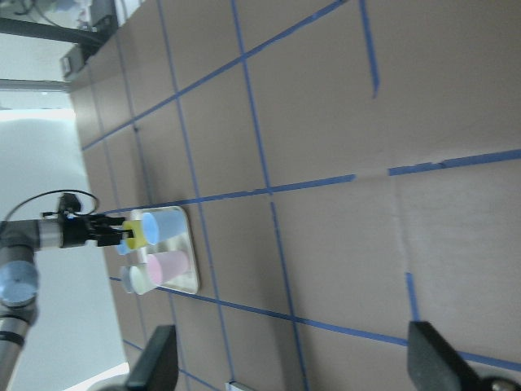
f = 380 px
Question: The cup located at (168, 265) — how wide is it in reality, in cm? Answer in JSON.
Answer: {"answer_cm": 6.5}

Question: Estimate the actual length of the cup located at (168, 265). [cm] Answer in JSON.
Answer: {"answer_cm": 9.7}

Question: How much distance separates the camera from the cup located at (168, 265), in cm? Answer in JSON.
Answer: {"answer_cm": 89.3}

